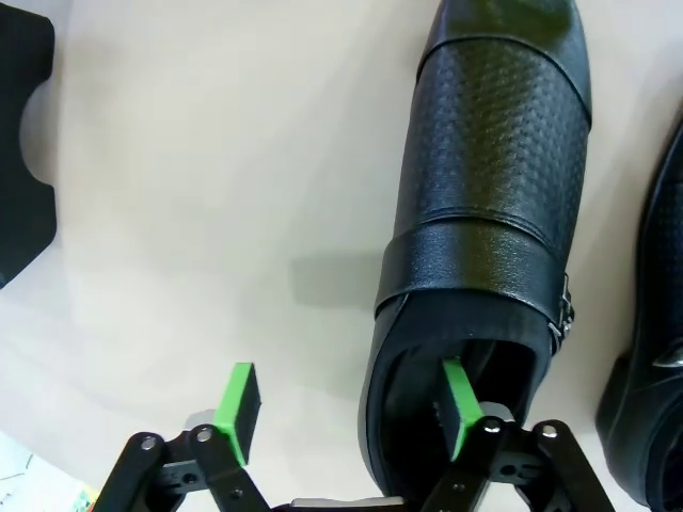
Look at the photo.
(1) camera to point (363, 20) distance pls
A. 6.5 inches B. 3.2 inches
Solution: A
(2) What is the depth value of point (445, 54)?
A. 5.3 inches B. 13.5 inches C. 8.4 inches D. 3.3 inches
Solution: A
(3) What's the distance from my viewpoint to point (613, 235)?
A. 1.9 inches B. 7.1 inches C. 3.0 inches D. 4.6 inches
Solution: B
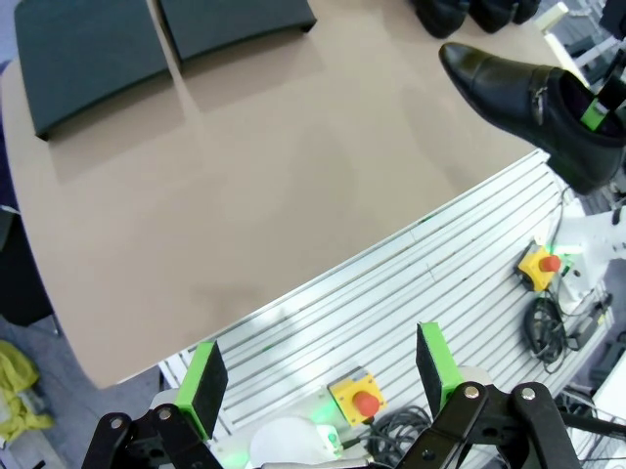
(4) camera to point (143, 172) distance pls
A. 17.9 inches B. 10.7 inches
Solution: A
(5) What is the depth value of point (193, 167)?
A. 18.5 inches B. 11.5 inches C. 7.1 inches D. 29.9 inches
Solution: A
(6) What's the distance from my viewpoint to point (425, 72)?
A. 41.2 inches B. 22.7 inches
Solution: B
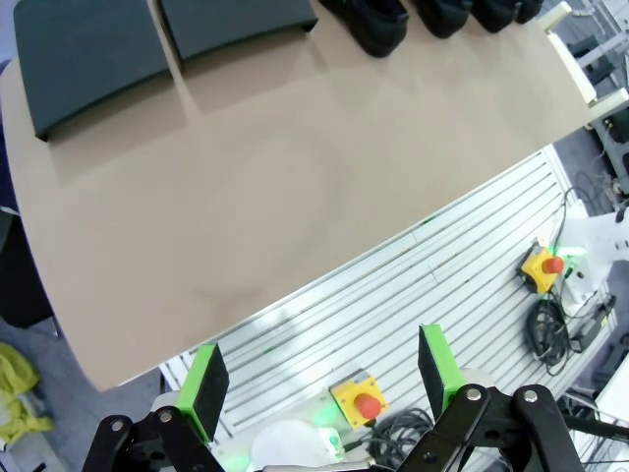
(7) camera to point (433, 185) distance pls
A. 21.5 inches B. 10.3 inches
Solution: A
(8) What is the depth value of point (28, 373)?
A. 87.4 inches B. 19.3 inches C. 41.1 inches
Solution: C
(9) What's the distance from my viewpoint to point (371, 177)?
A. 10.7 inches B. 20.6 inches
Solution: B
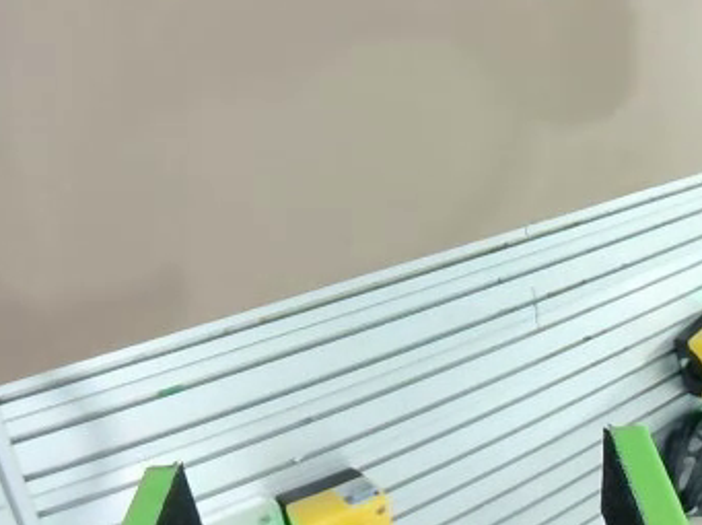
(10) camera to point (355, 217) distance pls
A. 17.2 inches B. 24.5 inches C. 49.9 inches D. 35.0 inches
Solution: A
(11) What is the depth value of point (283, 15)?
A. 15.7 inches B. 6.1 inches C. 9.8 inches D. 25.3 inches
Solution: A
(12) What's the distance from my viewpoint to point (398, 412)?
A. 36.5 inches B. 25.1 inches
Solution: B
